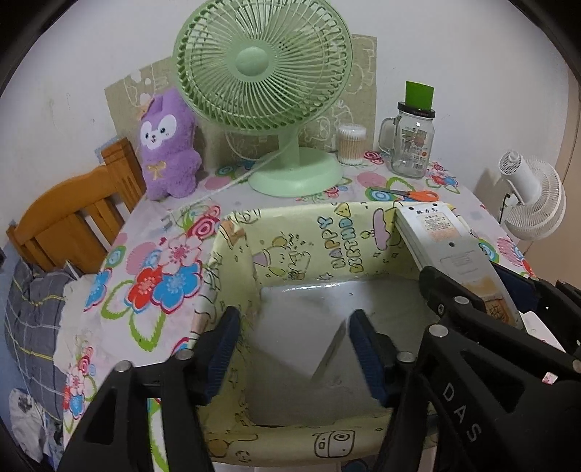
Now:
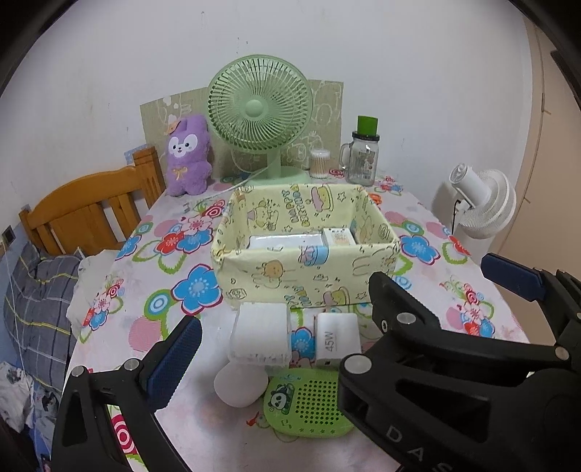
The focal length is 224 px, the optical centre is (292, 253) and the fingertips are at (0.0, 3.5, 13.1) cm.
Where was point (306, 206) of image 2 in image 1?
[361, 241]
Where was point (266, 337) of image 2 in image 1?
out of view
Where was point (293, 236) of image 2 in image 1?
[332, 286]
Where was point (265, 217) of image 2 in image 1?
[285, 263]
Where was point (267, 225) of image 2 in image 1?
[290, 274]
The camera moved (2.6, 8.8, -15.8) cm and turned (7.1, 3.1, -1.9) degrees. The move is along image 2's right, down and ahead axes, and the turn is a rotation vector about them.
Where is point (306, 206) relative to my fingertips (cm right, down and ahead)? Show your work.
Match in image 1: (361, 241)
Lens distortion: small
With the camera's turn undone = (361, 241) rotated by (-7.1, -3.1, 1.9) degrees = (348, 271)
Shift in y = 271 - 206 = 65 px
Pixels from centre = 271 - 253 = 18 px
Depth = (focal length × move down - pixels from centre × move ahead) / shift = (224 × 8.8 - 18 × (-15.8)) / 65 = (1971.2 - (-284.4)) / 65 = 2255.6 / 65 = 34.7 cm
Right of the camera ≈ 2.2 cm
Down from the camera ≈ -7.5 cm
Offset = (right, down, depth) - fingertips = (2.2, -7.5, 34.7) - (0.0, 3.5, 13.1) = (2.2, -11.0, 21.6) cm
If I closed now, would that point be between the fingertips? no
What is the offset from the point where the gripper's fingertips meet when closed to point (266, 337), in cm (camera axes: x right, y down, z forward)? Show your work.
Match in image 1: out of view, so can't triangulate
Depth ≈ 19.9 cm
Right of the camera ≈ -2.5 cm
Down from the camera ≈ 7.8 cm
Offset = (right, down, depth) - fingertips = (-2.5, 7.8, 19.9) - (0.0, 3.5, 13.1) = (-2.5, 4.3, 6.8) cm
If I closed now, would that point be between the fingertips? no
